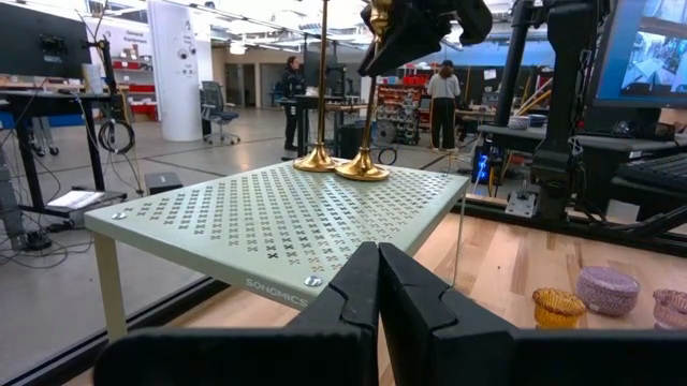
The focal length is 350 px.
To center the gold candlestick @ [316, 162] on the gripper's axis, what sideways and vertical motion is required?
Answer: Left: 0.058 m, down: 0.077 m.
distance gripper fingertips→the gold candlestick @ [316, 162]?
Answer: Roughly 0.429 m.
